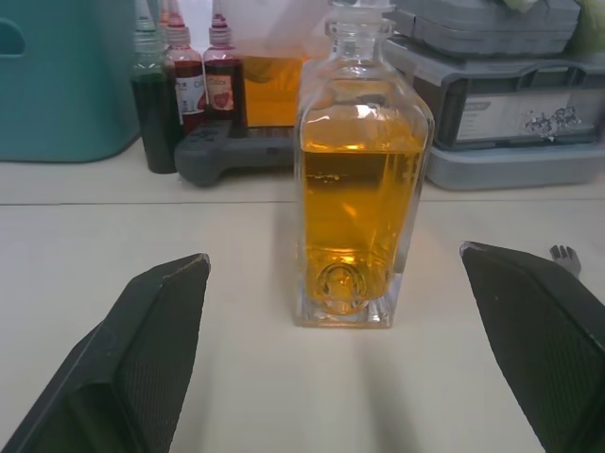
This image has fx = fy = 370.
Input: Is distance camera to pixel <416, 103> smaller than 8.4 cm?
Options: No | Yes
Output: No
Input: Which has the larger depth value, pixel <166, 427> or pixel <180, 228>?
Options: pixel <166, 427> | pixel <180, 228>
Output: pixel <180, 228>
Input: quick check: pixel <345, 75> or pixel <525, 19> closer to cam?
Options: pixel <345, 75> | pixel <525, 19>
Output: pixel <345, 75>
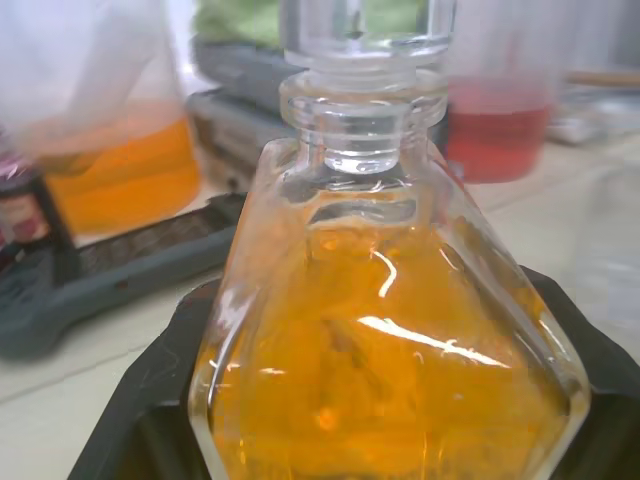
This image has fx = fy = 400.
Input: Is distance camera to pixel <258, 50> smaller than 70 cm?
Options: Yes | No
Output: Yes
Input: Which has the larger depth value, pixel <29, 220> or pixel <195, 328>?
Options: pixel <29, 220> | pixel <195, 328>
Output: pixel <29, 220>
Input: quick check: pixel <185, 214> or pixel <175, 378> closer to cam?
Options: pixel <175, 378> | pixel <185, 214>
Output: pixel <175, 378>
